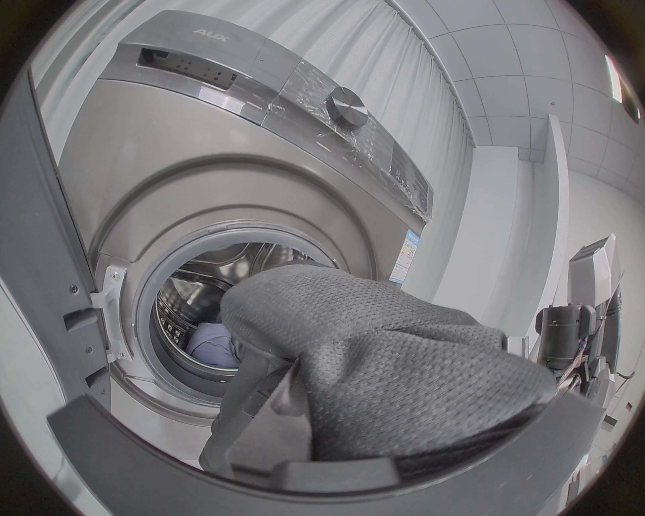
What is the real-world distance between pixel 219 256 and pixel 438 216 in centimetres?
190.9

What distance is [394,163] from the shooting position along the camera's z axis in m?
0.250

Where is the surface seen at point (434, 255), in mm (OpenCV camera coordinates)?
(1272, -22, 1745)

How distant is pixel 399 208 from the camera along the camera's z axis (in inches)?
11.30

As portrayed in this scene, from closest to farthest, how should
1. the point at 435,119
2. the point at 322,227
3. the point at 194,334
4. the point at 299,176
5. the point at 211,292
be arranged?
the point at 299,176, the point at 322,227, the point at 194,334, the point at 211,292, the point at 435,119

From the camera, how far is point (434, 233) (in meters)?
1.585

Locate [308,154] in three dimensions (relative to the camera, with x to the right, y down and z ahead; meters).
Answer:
(-0.014, -0.116, 0.179)

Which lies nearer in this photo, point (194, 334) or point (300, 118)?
point (300, 118)

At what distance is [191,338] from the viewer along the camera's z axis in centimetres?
32.9

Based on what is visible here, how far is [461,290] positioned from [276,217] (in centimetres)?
259.4

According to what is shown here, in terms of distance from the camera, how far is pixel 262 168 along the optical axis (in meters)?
0.166

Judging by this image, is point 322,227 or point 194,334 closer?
point 322,227

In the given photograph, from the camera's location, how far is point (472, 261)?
1.866 m

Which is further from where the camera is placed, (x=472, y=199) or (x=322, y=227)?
(x=472, y=199)

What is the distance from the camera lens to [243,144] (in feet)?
0.472

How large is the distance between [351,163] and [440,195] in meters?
1.798

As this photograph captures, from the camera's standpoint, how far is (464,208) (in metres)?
2.030

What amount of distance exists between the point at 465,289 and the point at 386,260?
238.4 cm

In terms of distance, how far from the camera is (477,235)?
1860 mm

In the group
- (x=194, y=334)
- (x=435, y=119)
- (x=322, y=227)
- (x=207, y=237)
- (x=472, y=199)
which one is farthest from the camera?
(x=472, y=199)

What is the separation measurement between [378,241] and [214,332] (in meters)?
0.398

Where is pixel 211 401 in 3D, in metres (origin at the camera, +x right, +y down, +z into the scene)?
(-0.184, 0.242, 0.208)

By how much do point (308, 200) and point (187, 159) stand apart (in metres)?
0.138
